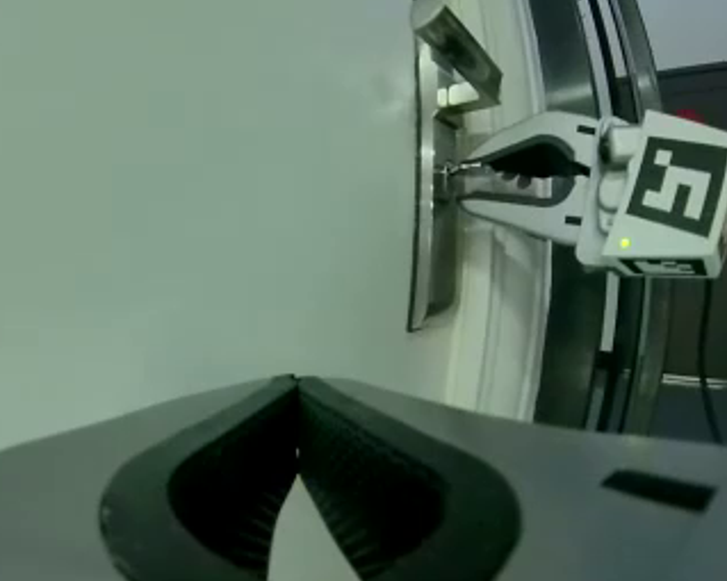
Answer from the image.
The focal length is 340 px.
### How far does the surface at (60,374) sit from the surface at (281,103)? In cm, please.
Around 17.8 cm.

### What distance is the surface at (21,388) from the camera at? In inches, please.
Close to 4.0 in.

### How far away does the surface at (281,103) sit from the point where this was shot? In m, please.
I'd say 0.172 m.

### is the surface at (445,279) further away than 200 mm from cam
Yep

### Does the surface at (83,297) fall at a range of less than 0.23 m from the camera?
Yep

